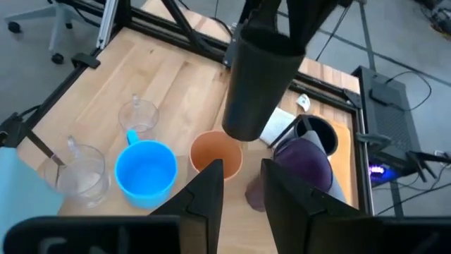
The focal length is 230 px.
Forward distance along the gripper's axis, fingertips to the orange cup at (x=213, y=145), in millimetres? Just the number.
239
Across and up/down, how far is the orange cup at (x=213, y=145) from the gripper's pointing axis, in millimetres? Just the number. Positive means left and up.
[27, -99]
